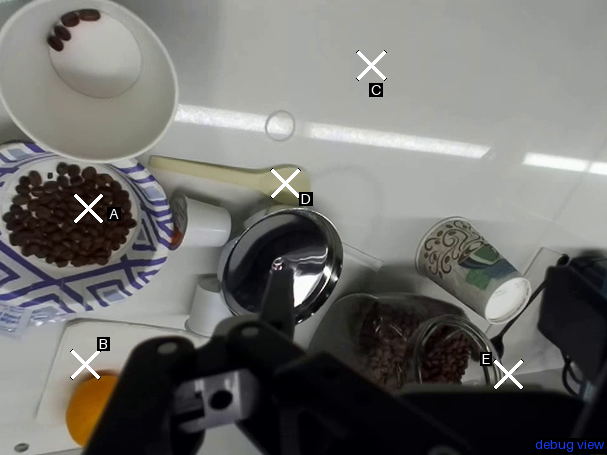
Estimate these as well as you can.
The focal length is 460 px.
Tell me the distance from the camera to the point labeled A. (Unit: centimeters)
39.3

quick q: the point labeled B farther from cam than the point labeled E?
no

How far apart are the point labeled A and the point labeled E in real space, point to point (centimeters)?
67.5

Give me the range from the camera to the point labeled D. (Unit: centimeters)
44.3

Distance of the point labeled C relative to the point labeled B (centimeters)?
39.5

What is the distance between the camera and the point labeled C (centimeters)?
42.5

